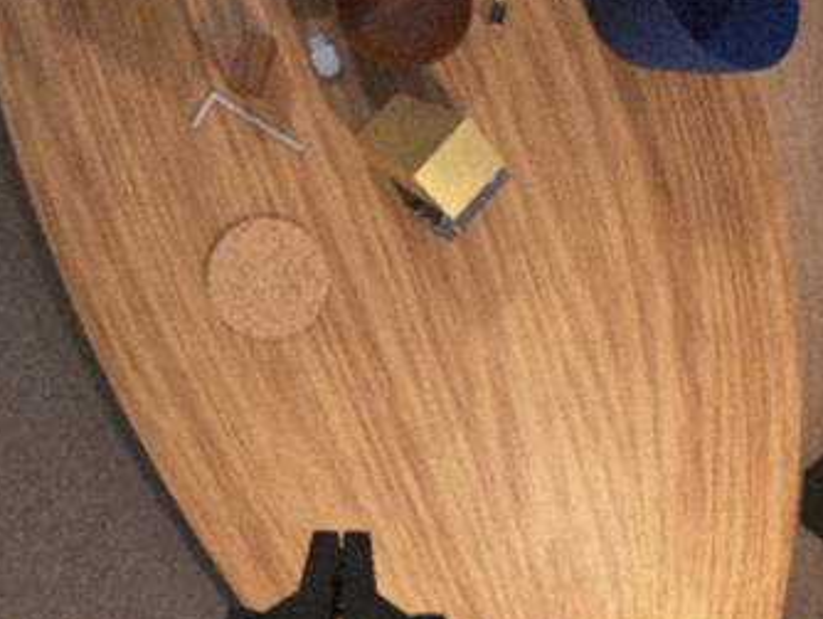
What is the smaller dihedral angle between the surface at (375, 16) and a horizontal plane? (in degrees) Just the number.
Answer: 0
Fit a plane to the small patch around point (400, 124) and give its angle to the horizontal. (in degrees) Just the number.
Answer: 64
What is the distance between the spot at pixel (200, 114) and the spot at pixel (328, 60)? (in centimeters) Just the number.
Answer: 10.6
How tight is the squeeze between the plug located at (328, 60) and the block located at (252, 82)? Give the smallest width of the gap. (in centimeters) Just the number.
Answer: 2.3
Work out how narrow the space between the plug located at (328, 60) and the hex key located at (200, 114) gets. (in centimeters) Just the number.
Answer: 5.3
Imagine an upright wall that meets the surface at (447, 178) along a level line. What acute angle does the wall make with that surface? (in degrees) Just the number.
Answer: 64
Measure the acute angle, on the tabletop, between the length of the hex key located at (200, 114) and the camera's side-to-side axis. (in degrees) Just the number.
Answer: 34
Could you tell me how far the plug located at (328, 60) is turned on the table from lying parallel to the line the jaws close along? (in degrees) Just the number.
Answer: 67
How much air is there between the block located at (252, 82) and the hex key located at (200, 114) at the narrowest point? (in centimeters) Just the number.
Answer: 0.7
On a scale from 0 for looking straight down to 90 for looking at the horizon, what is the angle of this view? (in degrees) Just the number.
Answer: 16
